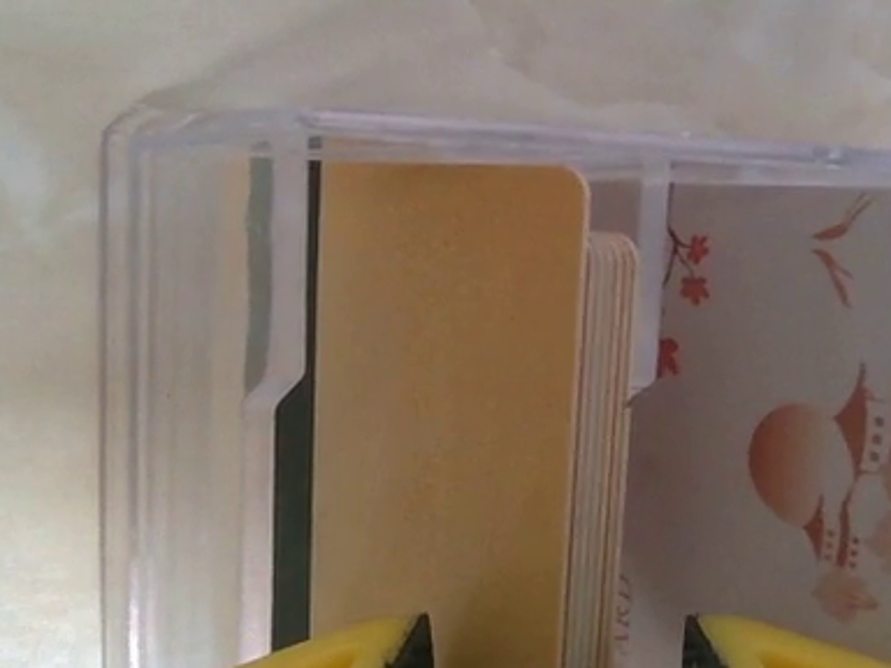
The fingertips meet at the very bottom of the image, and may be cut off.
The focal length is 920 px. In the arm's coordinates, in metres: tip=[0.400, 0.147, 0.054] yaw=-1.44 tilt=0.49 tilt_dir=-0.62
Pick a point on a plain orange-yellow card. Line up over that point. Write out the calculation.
Plain orange-yellow card: at (451, 423)
Where the gripper would land: (561, 660)
Error right in the image ≈ -0.010 m
Error up in the image ≈ 0.024 m
Image right, in the arm's axes = (cos(yaw), sin(yaw)) = (cos(-1.44), sin(-1.44)) = (0.130, -0.991)
Image up, in the arm's axes = (-sin(yaw), cos(yaw)) = (0.991, 0.130)
Move = error right × image right + error up × image up = -0.010 × (0.130, -0.991) + 0.024 × (0.991, 0.130) = (0.022, 0.013) m
Target = tip + move = (0.400, 0.147) + (0.022, 0.013) = (0.422, 0.160) m
Distance to move = √(0.022² + 0.013²) = 0.026 m
Lined up already (within 0.02 m)? 0.026 ≥ 0.02, so no
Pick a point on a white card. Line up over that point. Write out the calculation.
White card: at (834, 423)
Where the gripper would land: (561, 660)
Error right in the image ≈ 0.026 m
Error up in the image ≈ 0.025 m
Image right, in the arm's axes = (cos(yaw), sin(yaw)) = (cos(-1.44), sin(-1.44)) = (0.130, -0.991)
Image up, in the arm's axes = (-sin(yaw), cos(yaw)) = (0.991, 0.130)
Move = error right × image right + error up × image up = 0.026 × (0.130, -0.991) + 0.025 × (0.991, 0.130) = (0.028, -0.023) m
Target = tip + move = (0.400, 0.147) + (0.028, -0.023) = (0.428, 0.124) m
Distance to move = √(0.028² + (-0.023)²) = 0.036 m
Lined up already (within 0.02 m)? 0.036 ≥ 0.02, so no
